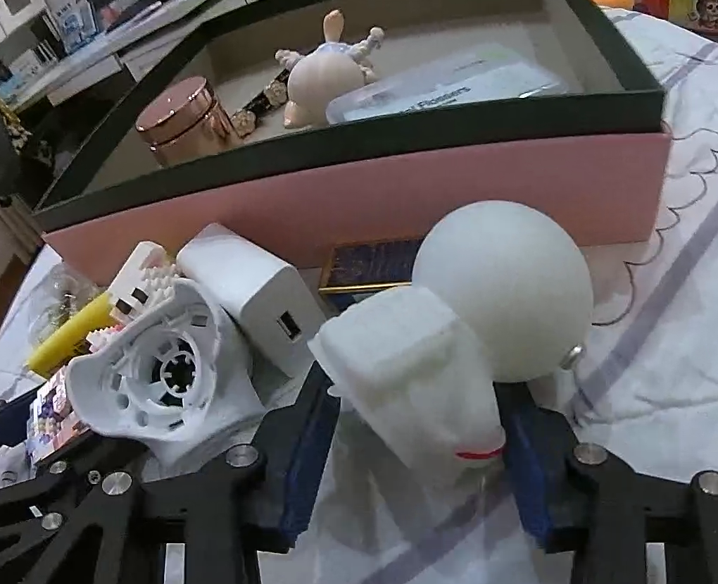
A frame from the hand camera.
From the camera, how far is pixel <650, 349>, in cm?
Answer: 10.7 cm
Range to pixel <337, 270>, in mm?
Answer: 151 mm
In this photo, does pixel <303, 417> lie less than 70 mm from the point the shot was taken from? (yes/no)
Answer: no
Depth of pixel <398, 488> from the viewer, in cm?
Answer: 11.3 cm
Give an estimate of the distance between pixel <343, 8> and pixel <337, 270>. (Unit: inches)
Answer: 9.7 in
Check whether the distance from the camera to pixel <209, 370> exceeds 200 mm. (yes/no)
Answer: no
